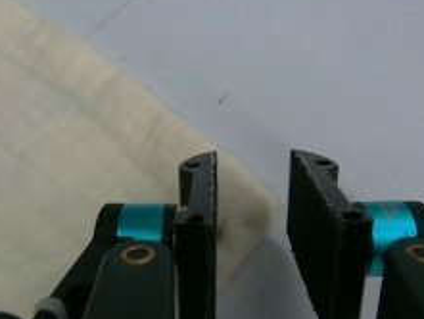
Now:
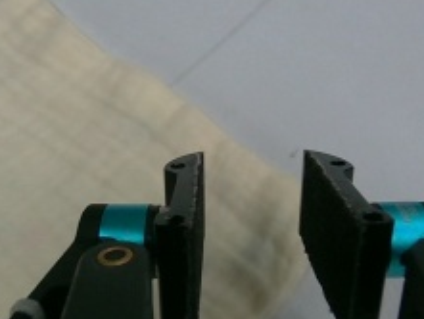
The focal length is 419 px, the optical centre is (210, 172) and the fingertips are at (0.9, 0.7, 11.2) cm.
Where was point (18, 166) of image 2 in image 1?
out of view
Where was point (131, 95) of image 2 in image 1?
[58, 60]
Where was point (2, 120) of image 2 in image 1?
out of view
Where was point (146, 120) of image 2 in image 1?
[74, 88]
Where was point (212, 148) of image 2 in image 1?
[149, 122]
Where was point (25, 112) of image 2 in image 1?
out of view
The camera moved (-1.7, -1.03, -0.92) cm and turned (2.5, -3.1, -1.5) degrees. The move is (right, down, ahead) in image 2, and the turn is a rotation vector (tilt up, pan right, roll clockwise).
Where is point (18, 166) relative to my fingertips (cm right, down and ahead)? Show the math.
In image 1: out of view, so can't triangulate
Estimated depth ≈ 15.0 cm
Right of the camera = (x - centre x) * depth / focal length = (18 - 210) * 15.0 / 419 = -6.9 cm
Down from the camera = (y - centre y) * depth / focal length = (166 - 172) * 15.0 / 419 = -0.2 cm
Offset = (right, down, depth) - fingertips = (-6.9, -0.2, 15.0) - (0.9, 0.7, 11.2) = (-7.8, -0.9, 3.8) cm
Between the fingers? no
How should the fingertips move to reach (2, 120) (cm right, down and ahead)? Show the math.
In image 1: out of view, so can't triangulate
Estimated depth ≈ 16.0 cm
Right of the camera = (x - centre x) * depth / focal length = (2 - 210) * 16.0 / 419 = -7.9 cm
Down from the camera = (y - centre y) * depth / focal length = (120 - 172) * 16.0 / 419 = -2.0 cm
Offset = (right, down, depth) - fingertips = (-7.9, -2.0, 16.0) - (0.9, 0.7, 11.2) = (-8.8, -2.7, 4.8) cm
Between the fingers? no
